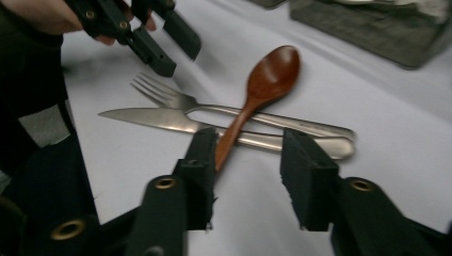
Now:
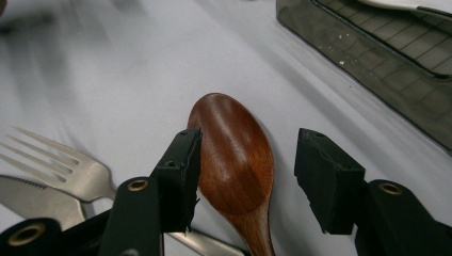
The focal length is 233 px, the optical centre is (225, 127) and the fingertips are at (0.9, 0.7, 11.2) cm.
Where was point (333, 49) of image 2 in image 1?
[327, 25]
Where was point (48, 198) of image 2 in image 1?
[161, 112]
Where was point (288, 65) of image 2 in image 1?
[300, 38]
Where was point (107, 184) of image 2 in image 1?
[195, 104]
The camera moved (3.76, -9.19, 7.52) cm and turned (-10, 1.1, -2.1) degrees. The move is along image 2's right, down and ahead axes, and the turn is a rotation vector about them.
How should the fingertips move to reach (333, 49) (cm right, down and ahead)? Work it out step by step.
In image 1: (327, 25)
Lens distortion: small
Corrected for the turn = (327, 25) rotated by (10, -1.1, 2.1) degrees = (336, -23)
Parallax in y = -23 - 49 = -72 px
Pixels from centre = -23 - 127 = -150 px
Depth = (focal length * move down - pixels from centre * move ahead) / parallax = (233 * (-9.19) - (-150) * 7.52) / (-72) = (-2141.27 - (-1128)) / (-72) = -1013.27 / (-72) = 14.1 cm
Right of the camera = (x - centre x) * depth / focal length = (333 - 225) * 14.1 / 233 = 6.5 cm
Down from the camera = (y - centre y) * depth / focal length = (49 - 127) * 14.1 / 233 = -4.7 cm
Offset = (right, down, depth) - fingertips = (6.5, -4.7, 14.1) - (0.9, 0.7, 11.2) = (5.6, -5.4, 2.9) cm
Is that point where the fingertips would close? no
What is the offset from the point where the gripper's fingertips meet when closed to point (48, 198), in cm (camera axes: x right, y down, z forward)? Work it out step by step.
In image 1: (161, 112)
Lens distortion: small
Corrected for the turn = (161, 112) rotated by (10, -1.1, 2.1) degrees = (156, 68)
Parallax in y = 68 - 198 = -130 px
Pixels from centre = 68 - 127 = -59 px
Depth = (focal length * move down - pixels from centre * move ahead) / parallax = (233 * (-9.19) - (-59) * 7.52) / (-130) = (-2141.27 - (-443.68)) / (-130) = -1697.59 / (-130) = 13.1 cm
Right of the camera = (x - centre x) * depth / focal length = (48 - 225) * 13.1 / 233 = -10.0 cm
Down from the camera = (y - centre y) * depth / focal length = (198 - 127) * 13.1 / 233 = 4.0 cm
Offset = (right, down, depth) - fingertips = (-10.0, 4.0, 13.1) - (0.9, 0.7, 11.2) = (-10.9, 3.3, 1.9) cm
Is that point where the fingertips would close? no
